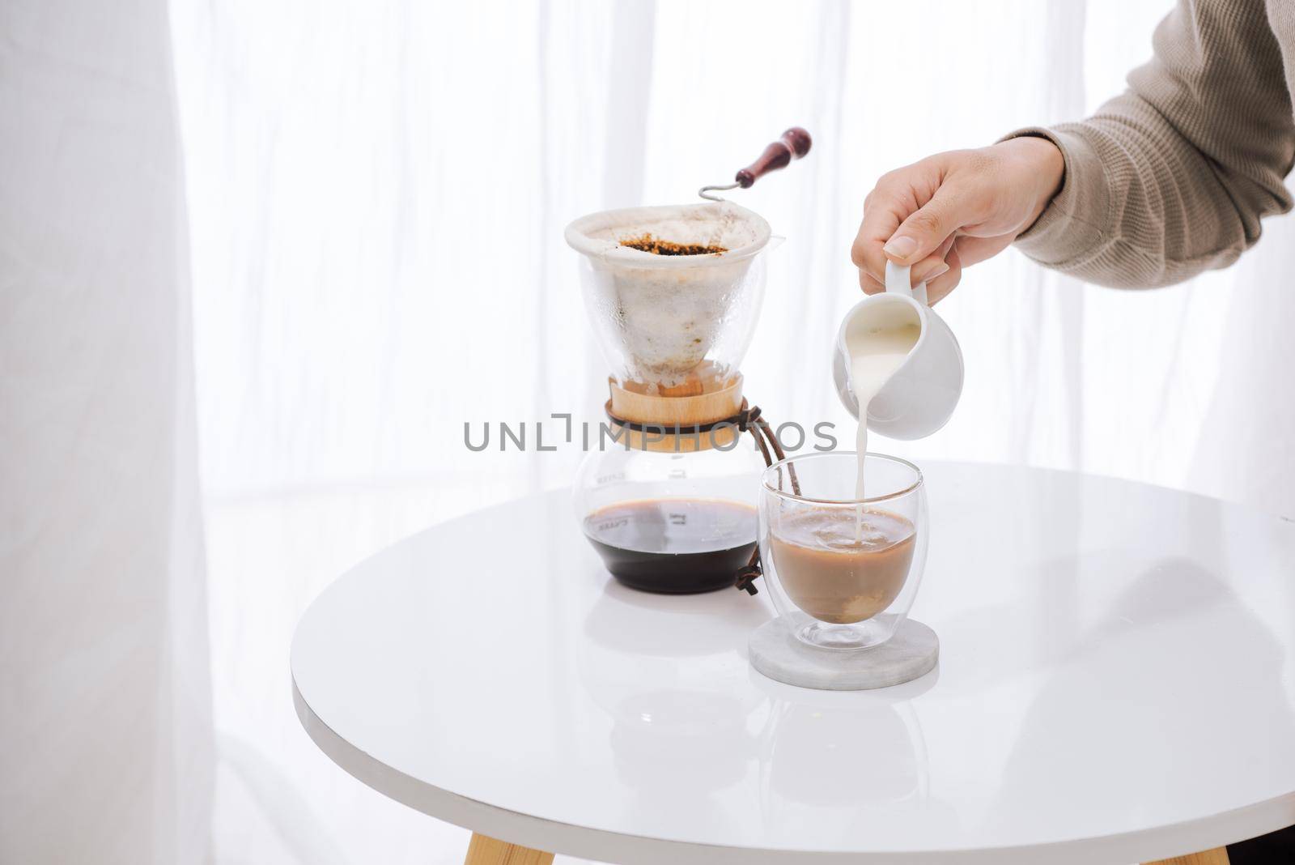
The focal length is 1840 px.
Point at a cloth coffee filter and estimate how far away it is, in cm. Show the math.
Position in the image: (672, 287)
Edge pixels: (587, 298), (755, 274)
Span in the image = √((755 - 587)² + (298 - 274)²) = 170 px
True span ≈ 9.5 cm
Distance = focal length · true span / span in the image = 1840 · 9.5 / 170 = 102.8 cm
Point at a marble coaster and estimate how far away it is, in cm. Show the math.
Position in the image: (843, 664)
Edge pixels: (750, 658), (938, 659)
Span in the image = √((938 - 750)² + (659 - 658)²) = 188 px
True span ≈ 9.5 cm
Distance = focal length · true span / span in the image = 1840 · 9.5 / 188 = 93.0 cm
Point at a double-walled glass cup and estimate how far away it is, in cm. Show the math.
Position in the image: (843, 544)
Edge pixels: (838, 451), (846, 648)
Span in the image = √((846 - 838)² + (648 - 451)²) = 197 px
True span ≈ 10.0 cm
Distance = focal length · true span / span in the image = 1840 · 10.0 / 197 = 93.4 cm
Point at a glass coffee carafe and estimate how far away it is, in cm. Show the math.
Position in the image: (671, 393)
Edge pixels: (671, 590), (675, 206)
Span in the image = √((675 - 671)² + (590 - 206)²) = 384 px
True span ≈ 21.8 cm
Distance = focal length · true span / span in the image = 1840 · 21.8 / 384 = 104.5 cm
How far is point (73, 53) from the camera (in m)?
1.32
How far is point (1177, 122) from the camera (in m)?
1.27
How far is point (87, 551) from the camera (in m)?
1.37
